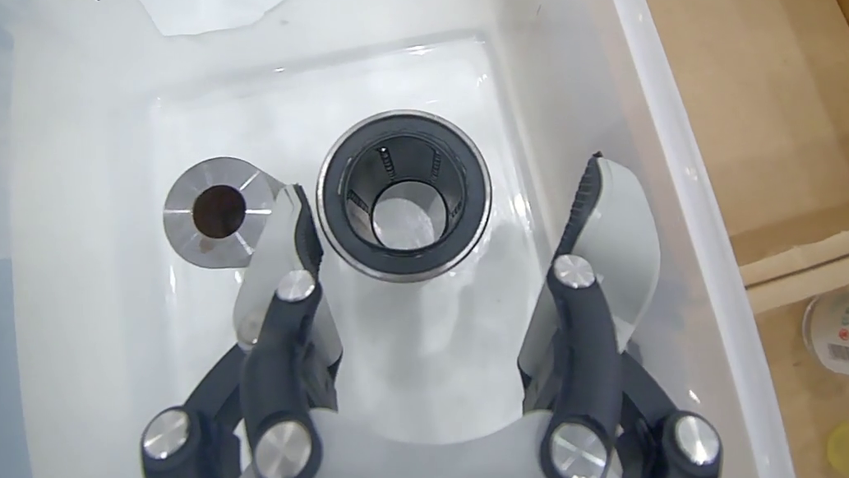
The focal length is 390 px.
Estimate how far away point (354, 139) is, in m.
0.119
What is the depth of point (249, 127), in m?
0.188
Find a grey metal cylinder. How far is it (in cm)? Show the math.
Position in the image: (219, 206)
Opposite edges: (192, 264), (239, 158)
Size in the image = sqrt((239 - 192)^2 + (264 - 158)^2) = 116 px
Real size ≈ 3.8 cm
Distance from the camera = focal length * real size / size in the image = 390 * 3.8 / 116 = 12.8 cm
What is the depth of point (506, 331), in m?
0.177
